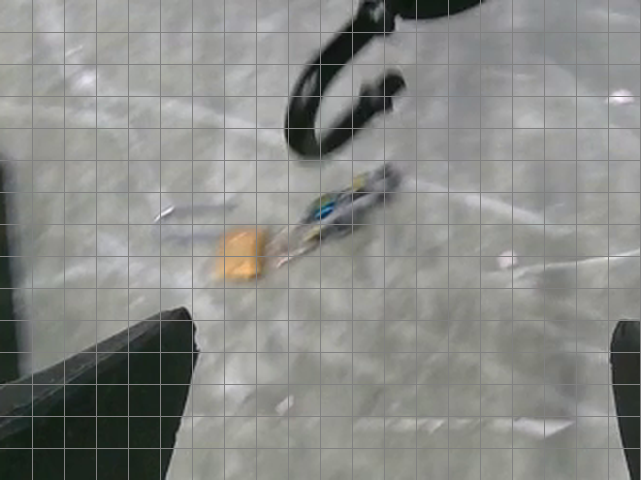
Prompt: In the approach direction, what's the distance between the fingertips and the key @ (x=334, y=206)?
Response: 0.194 metres

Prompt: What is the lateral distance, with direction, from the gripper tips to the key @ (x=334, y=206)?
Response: 0.049 metres to the left

